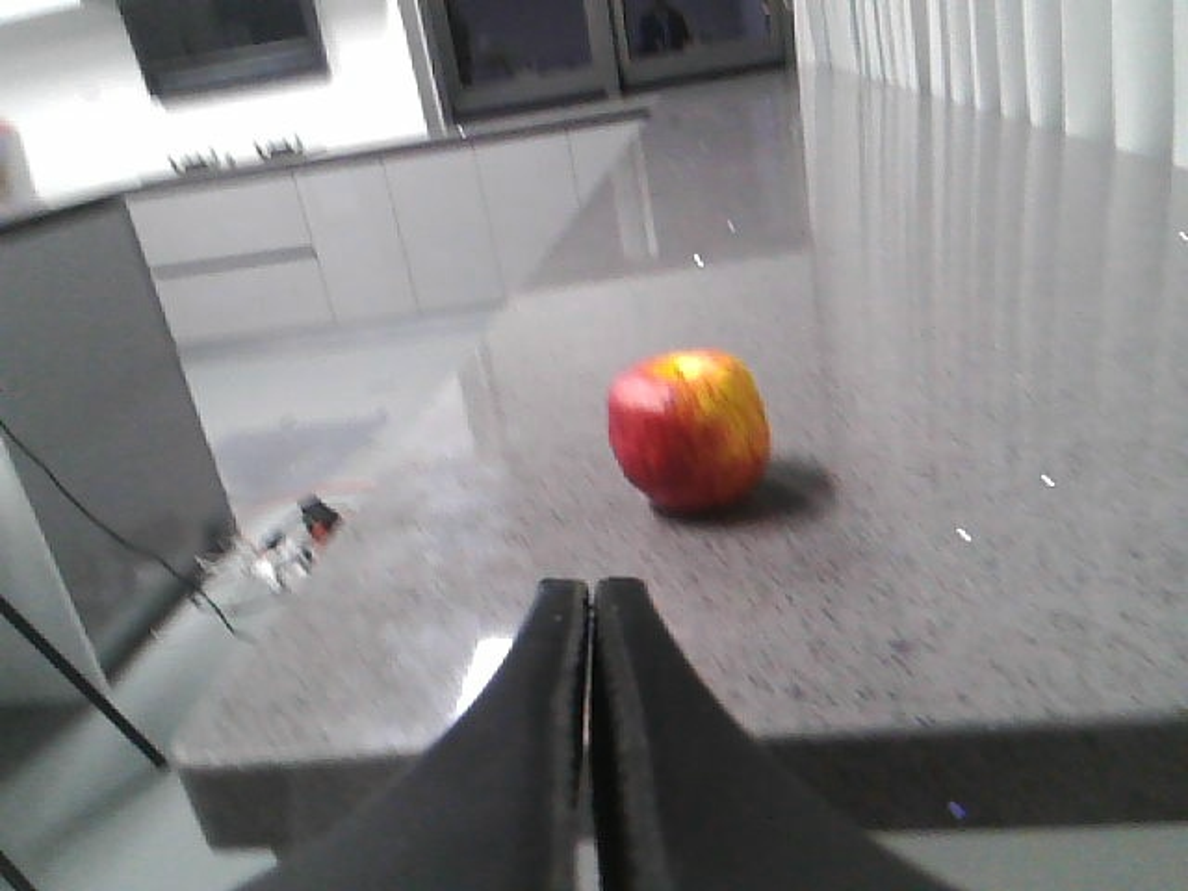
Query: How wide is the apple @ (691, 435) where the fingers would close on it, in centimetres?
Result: It's about 6.7 centimetres across.
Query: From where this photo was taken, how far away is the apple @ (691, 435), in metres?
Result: It's roughly 0.377 metres from the lens.
